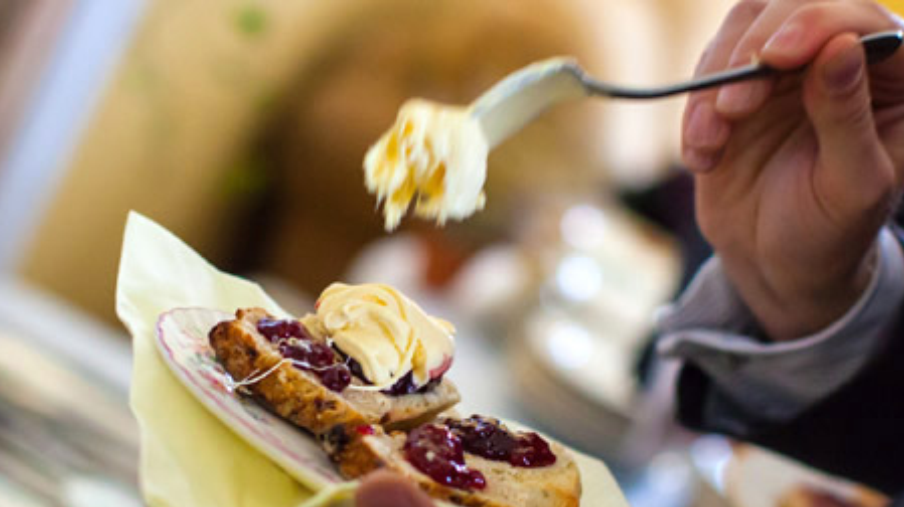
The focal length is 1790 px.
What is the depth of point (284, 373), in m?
0.536
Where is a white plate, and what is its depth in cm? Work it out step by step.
Location: (236, 403)
Endpoints: (160, 316), (325, 485)
Size in the image = √((325 - 160)² + (485 - 316)²) = 236 px
Physical size ≈ 6.8 cm
Depth = focal length × physical size / size in the image = 1790 × 6.8 / 236 = 51.6 cm
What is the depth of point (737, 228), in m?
0.641
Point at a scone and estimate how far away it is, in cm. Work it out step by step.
Location: (319, 377)
Endpoints: (210, 336), (431, 417)
Size in the image = √((431 - 210)² + (417 - 336)²) = 235 px
Physical size ≈ 7.1 cm
Depth = focal length × physical size / size in the image = 1790 × 7.1 / 235 = 54.1 cm
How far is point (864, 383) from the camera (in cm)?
68.4
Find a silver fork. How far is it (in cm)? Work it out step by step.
Location: (578, 83)
Endpoints: (470, 107), (900, 43)
Size in the image = √((900 - 470)² + (107 - 43)²) = 435 px
Physical size ≈ 14.0 cm
Depth = focal length × physical size / size in the image = 1790 × 14.0 / 435 = 57.6 cm
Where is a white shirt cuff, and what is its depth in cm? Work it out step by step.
Location: (790, 361)
Endpoints: (661, 355), (894, 322)
Size in the image = √((894 - 661)² + (355 - 322)²) = 235 px
Physical size ≈ 8.9 cm
Depth = focal length × physical size / size in the image = 1790 × 8.9 / 235 = 67.8 cm
